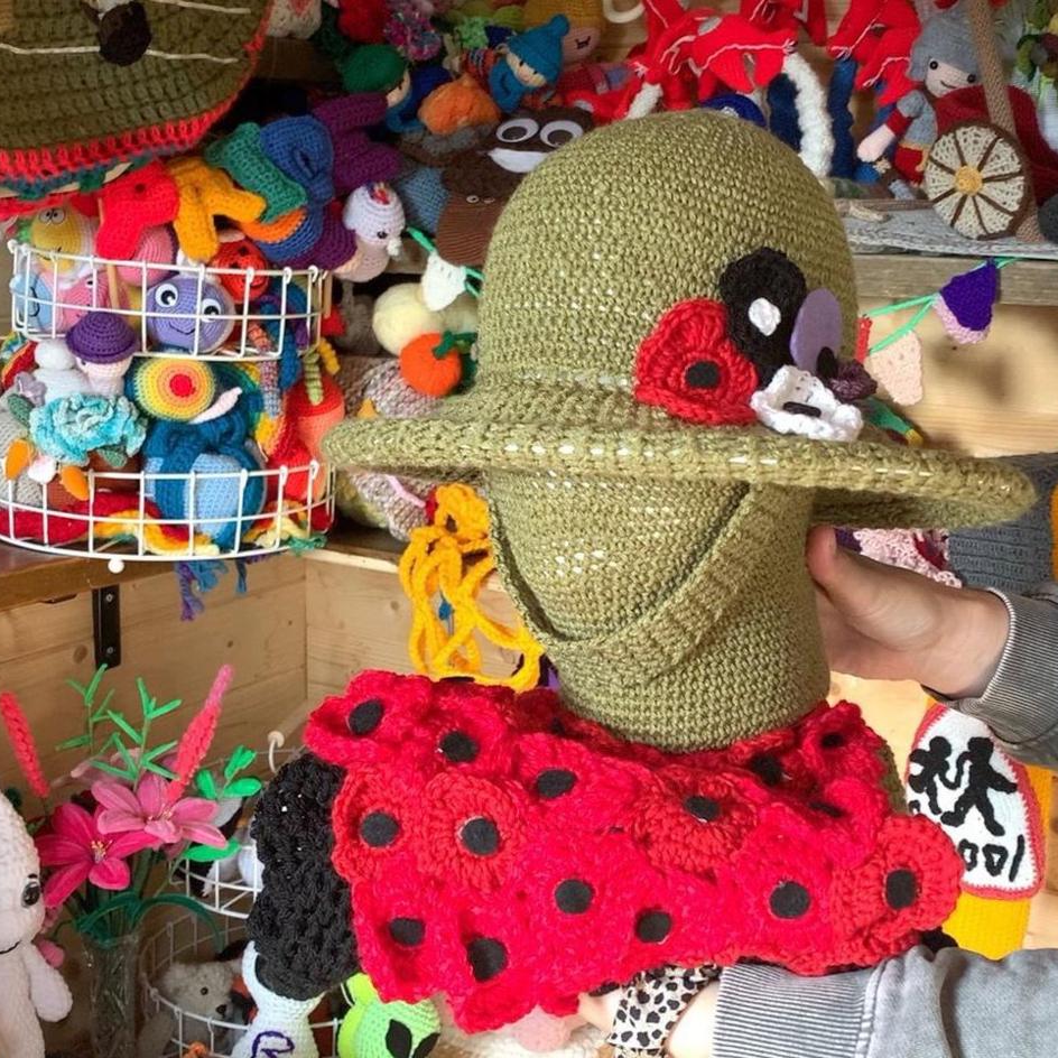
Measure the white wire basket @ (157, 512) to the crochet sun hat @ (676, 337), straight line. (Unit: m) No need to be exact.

0.8 m

